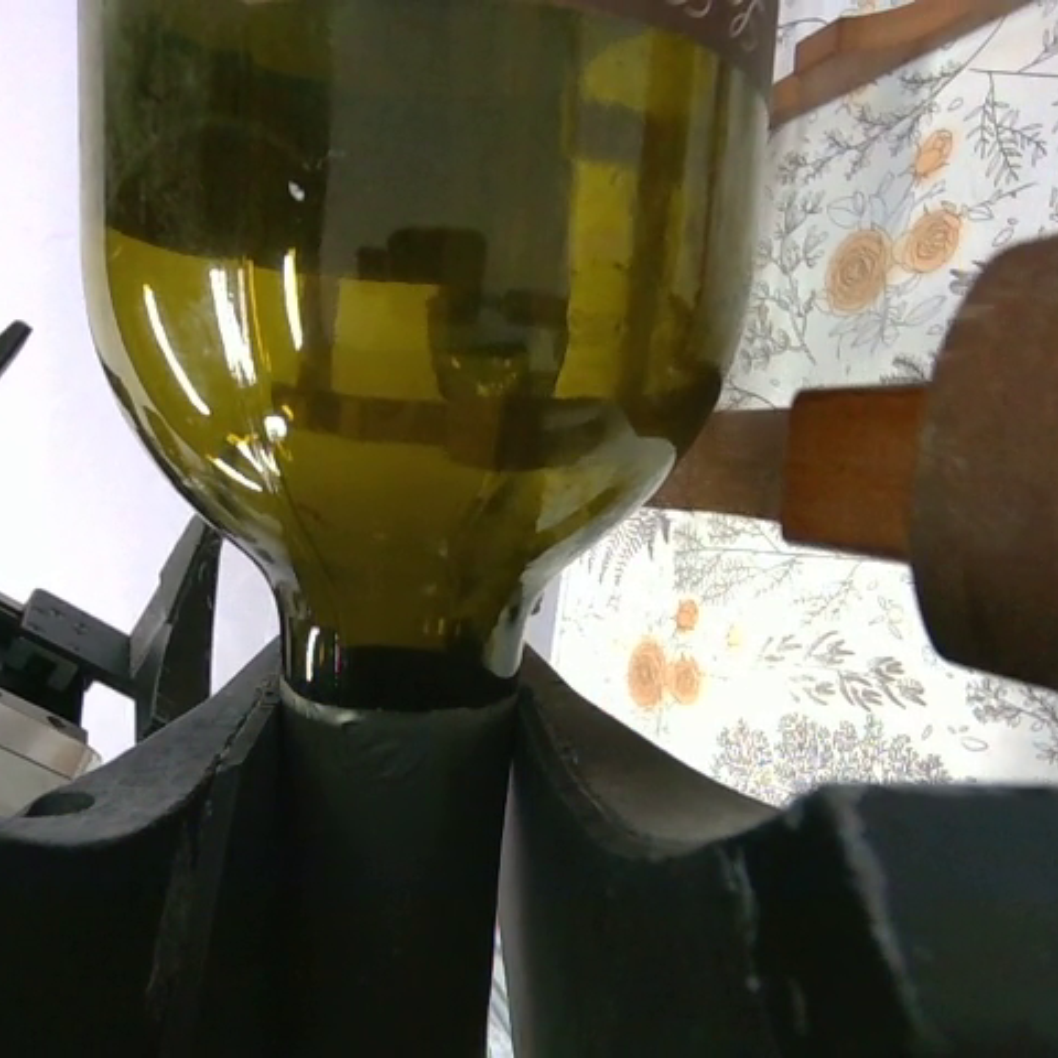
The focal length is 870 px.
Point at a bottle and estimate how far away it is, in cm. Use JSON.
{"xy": [422, 247], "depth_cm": 8.2}
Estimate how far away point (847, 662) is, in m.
0.400
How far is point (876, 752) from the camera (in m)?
0.379
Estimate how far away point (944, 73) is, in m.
0.374
